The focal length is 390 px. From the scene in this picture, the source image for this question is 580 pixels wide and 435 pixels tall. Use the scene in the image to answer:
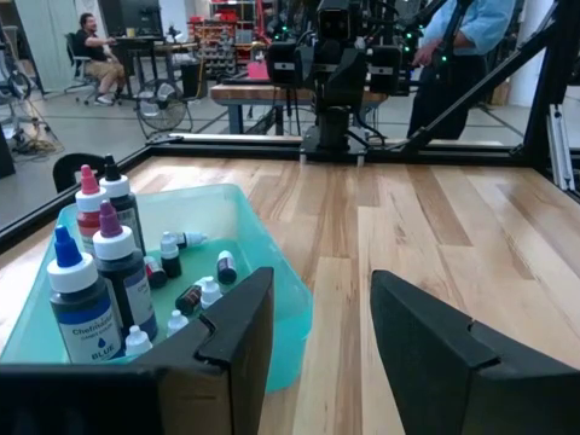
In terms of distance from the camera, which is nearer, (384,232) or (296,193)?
(384,232)

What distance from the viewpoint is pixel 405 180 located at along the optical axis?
0.65 metres

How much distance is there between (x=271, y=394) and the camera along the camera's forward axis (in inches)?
10.81

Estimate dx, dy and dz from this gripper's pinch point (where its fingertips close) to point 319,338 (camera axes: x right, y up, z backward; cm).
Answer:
(1.3, -8.1, -21.5)

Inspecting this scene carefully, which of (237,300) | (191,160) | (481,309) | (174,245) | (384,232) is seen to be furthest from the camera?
(191,160)

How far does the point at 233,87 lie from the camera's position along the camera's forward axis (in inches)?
64.24

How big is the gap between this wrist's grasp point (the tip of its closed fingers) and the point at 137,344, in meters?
0.18

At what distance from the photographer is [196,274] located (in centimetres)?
41.0

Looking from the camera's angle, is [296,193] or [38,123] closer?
[296,193]

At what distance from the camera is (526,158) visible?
707 millimetres

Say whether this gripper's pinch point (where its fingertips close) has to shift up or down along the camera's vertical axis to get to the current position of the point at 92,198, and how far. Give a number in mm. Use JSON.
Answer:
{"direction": "up", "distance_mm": 35}

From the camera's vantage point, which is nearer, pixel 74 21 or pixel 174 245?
pixel 174 245

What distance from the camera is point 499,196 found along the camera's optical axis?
1.933 feet

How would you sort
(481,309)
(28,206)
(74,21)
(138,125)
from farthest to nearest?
1. (74,21)
2. (138,125)
3. (28,206)
4. (481,309)

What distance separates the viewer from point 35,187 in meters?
2.87

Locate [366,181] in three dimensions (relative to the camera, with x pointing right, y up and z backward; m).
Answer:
(0.127, 0.059, -0.650)

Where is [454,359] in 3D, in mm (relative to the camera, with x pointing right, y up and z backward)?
(27, -23, -64)

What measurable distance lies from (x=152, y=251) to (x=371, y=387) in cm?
28.7

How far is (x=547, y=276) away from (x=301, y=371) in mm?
284

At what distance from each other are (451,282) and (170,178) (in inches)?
19.23

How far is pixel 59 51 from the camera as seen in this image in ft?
15.59

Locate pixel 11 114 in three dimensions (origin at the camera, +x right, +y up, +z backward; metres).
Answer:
(-2.514, 0.932, -3.531)

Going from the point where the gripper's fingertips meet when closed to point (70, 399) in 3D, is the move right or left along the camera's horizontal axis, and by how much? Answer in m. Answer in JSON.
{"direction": "left", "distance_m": 0.031}

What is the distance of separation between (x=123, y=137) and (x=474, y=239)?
362.2 cm

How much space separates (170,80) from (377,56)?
4.29 meters

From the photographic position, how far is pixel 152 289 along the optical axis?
39.0 centimetres

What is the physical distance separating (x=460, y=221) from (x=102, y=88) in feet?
15.83
